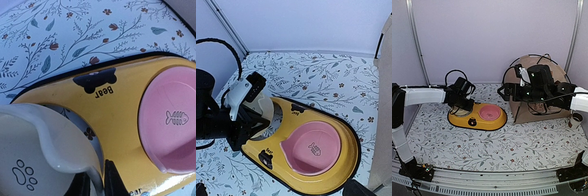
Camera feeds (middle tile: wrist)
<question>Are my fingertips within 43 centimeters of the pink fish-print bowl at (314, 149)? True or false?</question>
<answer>True</answer>
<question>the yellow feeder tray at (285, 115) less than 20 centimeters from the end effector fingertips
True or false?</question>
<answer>False</answer>
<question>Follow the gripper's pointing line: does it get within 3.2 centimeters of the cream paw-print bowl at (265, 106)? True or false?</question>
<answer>False</answer>
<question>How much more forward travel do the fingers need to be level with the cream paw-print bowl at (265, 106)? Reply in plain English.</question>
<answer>The fingertips would draw even with the cream paw-print bowl at (265, 106) after a forward move of 28.5 centimeters.</answer>
